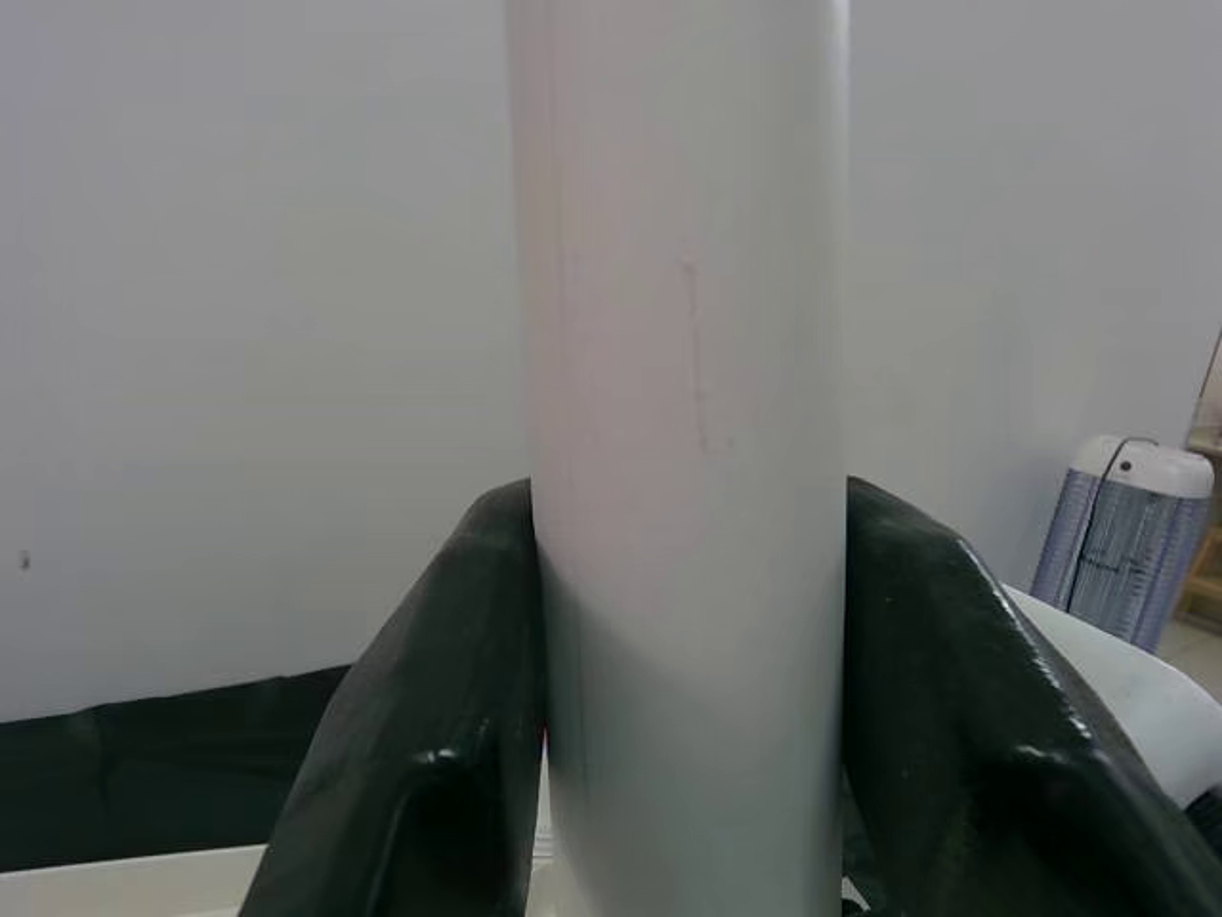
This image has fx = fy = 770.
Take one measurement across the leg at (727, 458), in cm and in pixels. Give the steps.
Real span ≈ 3.0 cm
Edge pixels: (533, 458), (841, 458)
Apparent span = 841 − 533 = 308 px
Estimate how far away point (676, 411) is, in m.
0.067
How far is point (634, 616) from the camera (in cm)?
7.0
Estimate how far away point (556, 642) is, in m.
0.075
